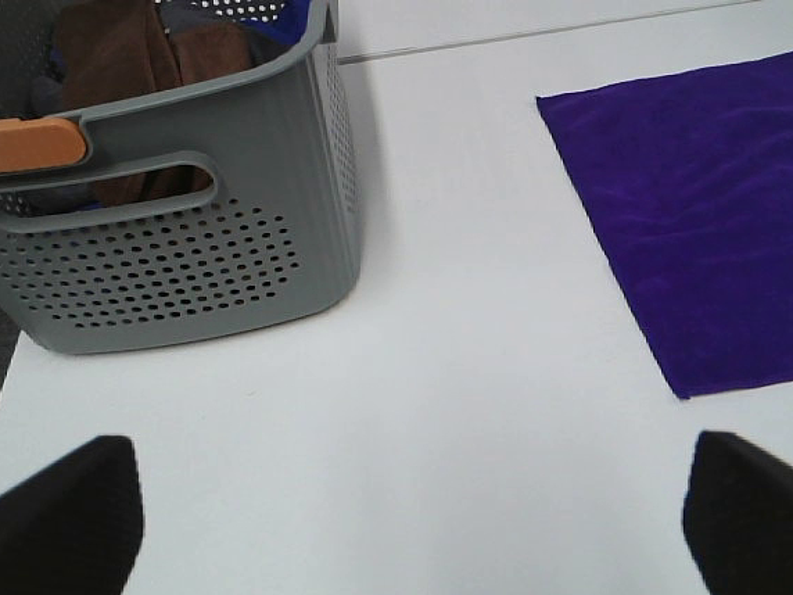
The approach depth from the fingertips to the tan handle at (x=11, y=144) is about 22 centimeters.
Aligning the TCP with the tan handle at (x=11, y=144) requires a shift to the left.
